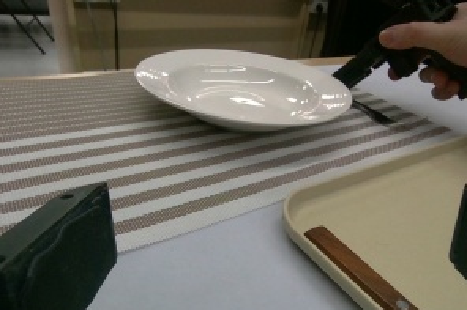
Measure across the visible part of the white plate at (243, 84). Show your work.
True size ≈ 19.9 cm
Edges: (140, 84), (352, 98)
Size in the image = √((352 − 140)² + (98 − 84)²) = 212 px
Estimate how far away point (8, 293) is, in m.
0.06
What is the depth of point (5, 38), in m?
2.86
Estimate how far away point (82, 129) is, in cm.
28.8
